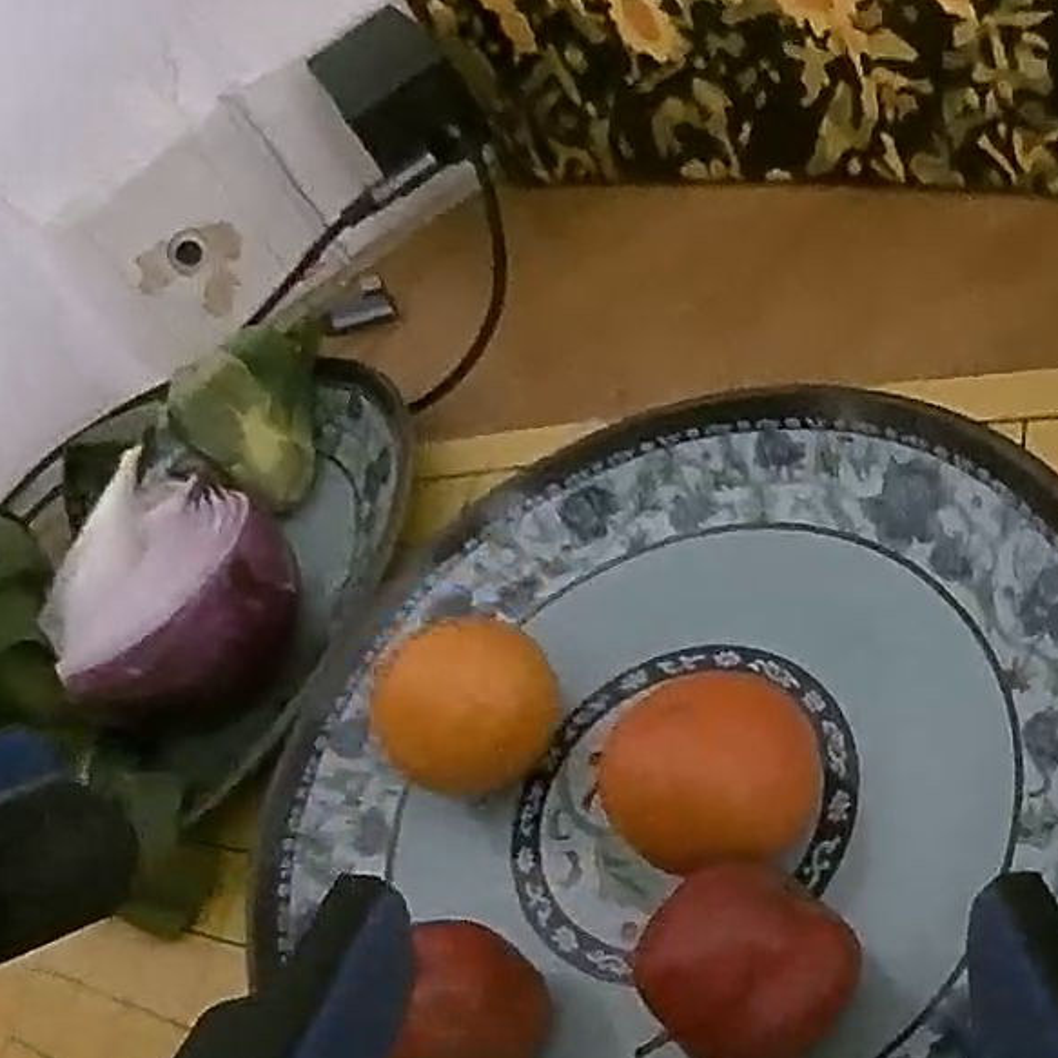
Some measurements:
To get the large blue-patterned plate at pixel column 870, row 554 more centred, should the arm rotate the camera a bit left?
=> no
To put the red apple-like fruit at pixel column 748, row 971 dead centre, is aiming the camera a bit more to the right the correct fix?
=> yes
